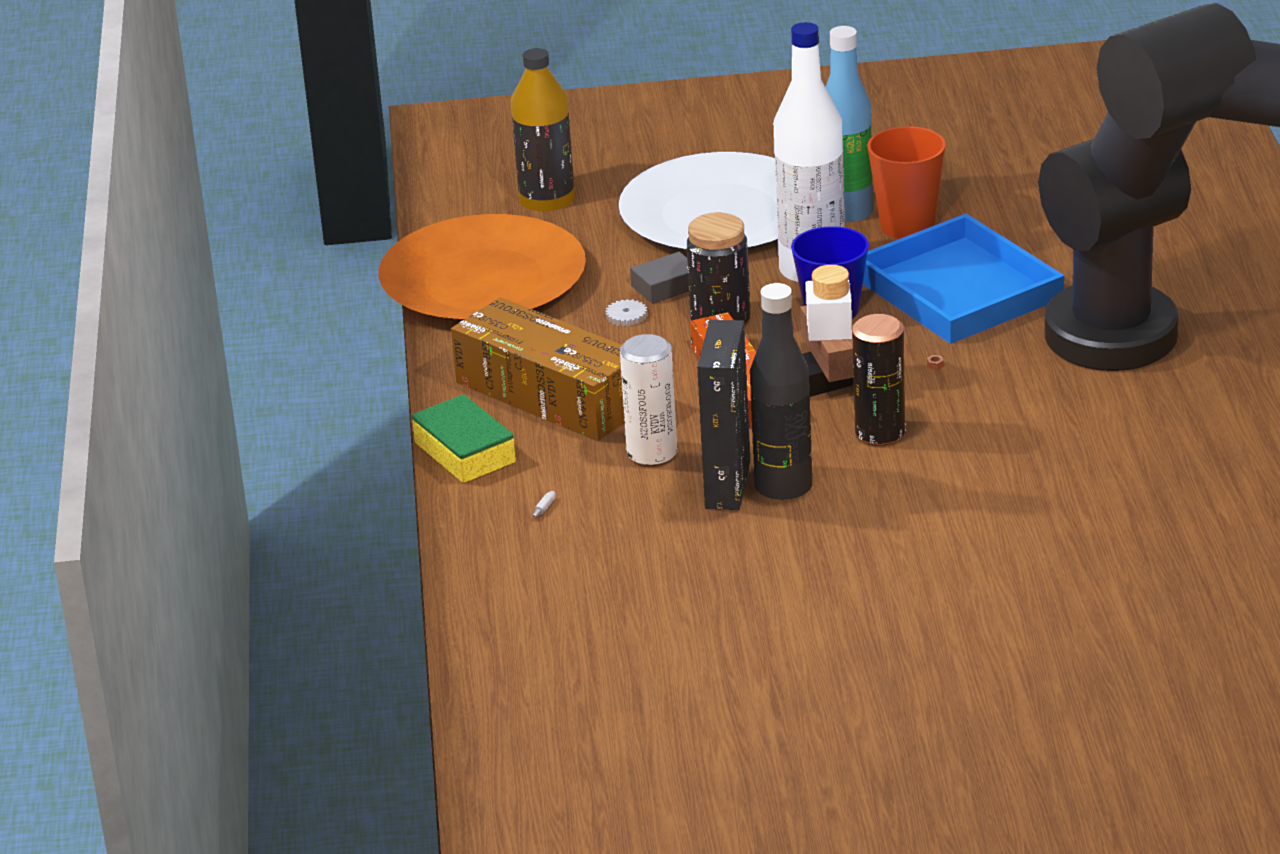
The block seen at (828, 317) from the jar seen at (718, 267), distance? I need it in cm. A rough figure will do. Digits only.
17
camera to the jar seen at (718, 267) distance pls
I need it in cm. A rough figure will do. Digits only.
374
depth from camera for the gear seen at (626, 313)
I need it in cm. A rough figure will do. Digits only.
383
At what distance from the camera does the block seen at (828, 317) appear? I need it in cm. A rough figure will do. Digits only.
363
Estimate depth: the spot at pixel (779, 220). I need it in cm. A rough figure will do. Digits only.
386
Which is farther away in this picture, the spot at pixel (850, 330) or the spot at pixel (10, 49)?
spot at pixel (10, 49)
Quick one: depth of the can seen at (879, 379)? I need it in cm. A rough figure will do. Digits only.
354
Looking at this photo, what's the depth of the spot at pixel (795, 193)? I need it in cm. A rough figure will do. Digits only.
382
